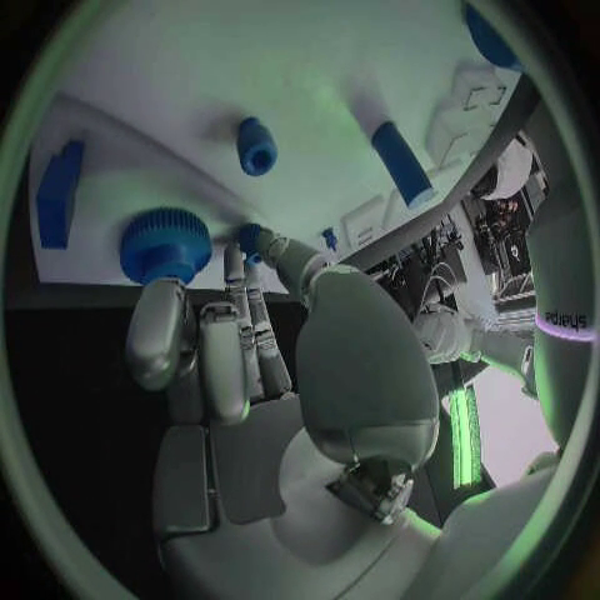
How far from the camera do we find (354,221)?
0.583ft

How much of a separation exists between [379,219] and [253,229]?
176 millimetres

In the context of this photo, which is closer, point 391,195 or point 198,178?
point 198,178

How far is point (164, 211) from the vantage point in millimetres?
70

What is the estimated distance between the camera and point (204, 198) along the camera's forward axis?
8.0 centimetres

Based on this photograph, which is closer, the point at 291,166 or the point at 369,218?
the point at 291,166

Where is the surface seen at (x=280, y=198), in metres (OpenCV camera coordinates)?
(-0.010, -0.054, 0.103)

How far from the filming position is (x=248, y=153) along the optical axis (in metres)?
0.046

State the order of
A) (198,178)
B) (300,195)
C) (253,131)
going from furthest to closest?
1. (300,195)
2. (198,178)
3. (253,131)

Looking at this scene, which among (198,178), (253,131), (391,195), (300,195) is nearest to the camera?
(253,131)

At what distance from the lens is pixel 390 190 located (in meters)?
0.151

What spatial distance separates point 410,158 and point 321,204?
3.09 inches

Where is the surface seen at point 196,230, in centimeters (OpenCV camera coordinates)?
(-5.8, -3.3, 8.7)

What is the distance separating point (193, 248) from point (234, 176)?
0.149 ft

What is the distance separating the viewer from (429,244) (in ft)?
2.120

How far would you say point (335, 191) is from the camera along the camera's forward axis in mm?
120

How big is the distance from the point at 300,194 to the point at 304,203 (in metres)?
0.013

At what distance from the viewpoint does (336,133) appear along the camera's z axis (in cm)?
6.6

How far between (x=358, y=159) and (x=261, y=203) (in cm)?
6.6

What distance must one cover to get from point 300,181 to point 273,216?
0.112 feet

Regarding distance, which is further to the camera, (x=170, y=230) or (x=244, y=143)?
(x=170, y=230)

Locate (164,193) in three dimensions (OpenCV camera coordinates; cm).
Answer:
(-6.6, -4.3, 6.3)

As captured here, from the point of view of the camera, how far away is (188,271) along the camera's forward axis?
94 millimetres
